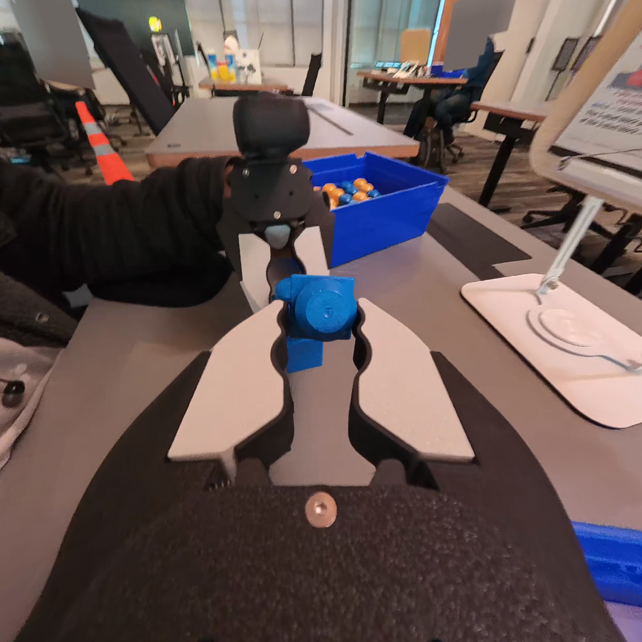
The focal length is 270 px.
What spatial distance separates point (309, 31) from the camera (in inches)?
190.68

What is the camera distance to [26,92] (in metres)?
2.284

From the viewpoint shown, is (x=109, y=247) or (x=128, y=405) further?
(x=109, y=247)

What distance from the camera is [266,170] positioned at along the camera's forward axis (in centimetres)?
22.9

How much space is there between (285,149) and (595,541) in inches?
9.98

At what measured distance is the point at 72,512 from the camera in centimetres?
19.7

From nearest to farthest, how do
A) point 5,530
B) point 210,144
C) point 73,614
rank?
point 73,614 < point 5,530 < point 210,144

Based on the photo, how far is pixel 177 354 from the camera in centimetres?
30.1

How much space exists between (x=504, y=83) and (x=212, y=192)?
5.875 metres

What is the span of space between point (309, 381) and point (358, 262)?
241 mm

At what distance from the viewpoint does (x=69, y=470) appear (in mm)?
216

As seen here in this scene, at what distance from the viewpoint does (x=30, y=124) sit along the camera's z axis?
7.611 ft

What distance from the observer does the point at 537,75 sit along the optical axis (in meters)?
3.736

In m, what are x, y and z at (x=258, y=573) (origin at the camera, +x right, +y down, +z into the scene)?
(-0.010, 0.039, 0.042)

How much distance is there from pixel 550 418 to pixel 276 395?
303 millimetres

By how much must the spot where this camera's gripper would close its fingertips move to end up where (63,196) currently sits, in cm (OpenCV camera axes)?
(-30.4, -13.8, 17.4)

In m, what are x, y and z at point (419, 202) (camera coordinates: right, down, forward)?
(0.160, -0.193, 0.439)

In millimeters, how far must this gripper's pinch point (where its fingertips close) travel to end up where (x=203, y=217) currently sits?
242

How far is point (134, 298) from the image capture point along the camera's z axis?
0.355 m

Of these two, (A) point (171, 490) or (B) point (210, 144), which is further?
(B) point (210, 144)

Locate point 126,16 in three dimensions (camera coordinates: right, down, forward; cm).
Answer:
(-283.7, -444.7, 393.0)

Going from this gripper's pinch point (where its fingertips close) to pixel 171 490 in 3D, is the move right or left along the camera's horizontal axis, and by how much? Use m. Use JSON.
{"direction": "left", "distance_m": 0.031}

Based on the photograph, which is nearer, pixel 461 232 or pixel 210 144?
pixel 461 232

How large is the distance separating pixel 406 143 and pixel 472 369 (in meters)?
0.770

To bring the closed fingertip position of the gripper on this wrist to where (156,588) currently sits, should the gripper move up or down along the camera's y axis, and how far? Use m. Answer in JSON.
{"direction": "down", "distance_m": 0.049}

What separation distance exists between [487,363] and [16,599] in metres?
0.417

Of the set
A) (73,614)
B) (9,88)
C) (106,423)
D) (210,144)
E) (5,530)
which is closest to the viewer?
(73,614)
